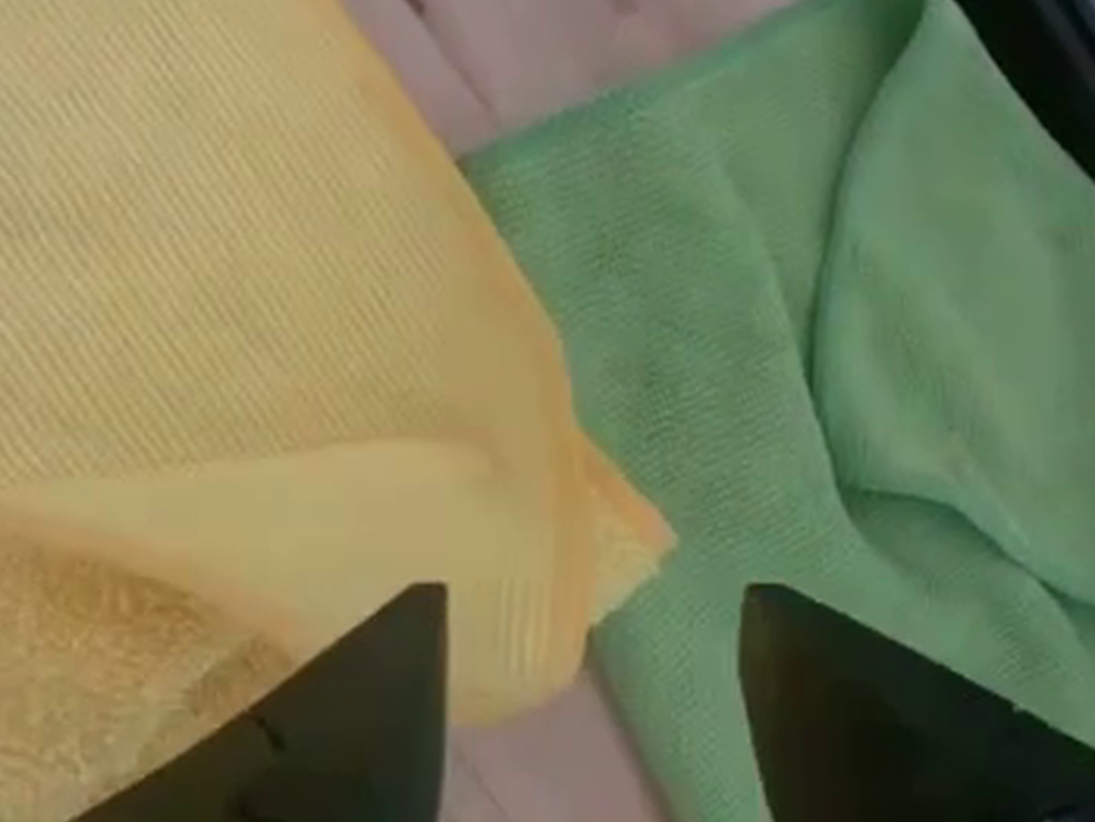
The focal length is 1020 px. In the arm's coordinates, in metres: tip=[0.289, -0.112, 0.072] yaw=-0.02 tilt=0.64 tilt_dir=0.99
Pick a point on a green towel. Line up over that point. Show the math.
Green towel: pixel (952, 425)
Where the gripper would land: (388, 617)
Error right in the picture: about 0.136 m
Error up in the picture: about 0.046 m
Picture right, in the arm's axes = (cos(yaw), sin(yaw)) = (cos(-0.02), sin(-0.02)) = (1.000, -0.020)
Picture up, in the arm's axes = (-sin(yaw), cos(yaw)) = (0.020, 1.000)
Move = error right * picture right + error up * picture up = 0.136 * (1.000, -0.020) + 0.046 * (0.020, 1.000) = (0.137, 0.043) m
New position = tip + move = (0.289, -0.112) + (0.137, 0.043) = (0.426, -0.069) m
Distance to move = sqrt(0.137^2 + 0.043^2) = 0.144 m
Lined up to begin with (within 0.02 m)? 0.144 >= 0.02, so no
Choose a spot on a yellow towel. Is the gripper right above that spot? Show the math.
Yellow towel: pixel (32, 371)
Where the gripper would land: (388, 617)
Error right in the picture: about -0.063 m
Error up in the picture: about 0.042 m
Picture right, in the arm's axes = (cos(yaw), sin(yaw)) = (cos(-0.02), sin(-0.02)) = (1.000, -0.020)
Picture up, in the arm's axes = (-sin(yaw), cos(yaw)) = (0.020, 1.000)
Move = error right * picture right + error up * picture up = -0.063 * (1.000, -0.020) + 0.042 * (0.020, 1.000) = (-0.062, 0.043) m
New position = tip + move = (0.289, -0.112) + (-0.062, 0.043) = (0.227, -0.069) m
Distance to move = sqrt((-0.062)^2 + 0.043^2) = 0.075 m
Lined up (within 0.02 m)? 0.075 >= 0.02, so no
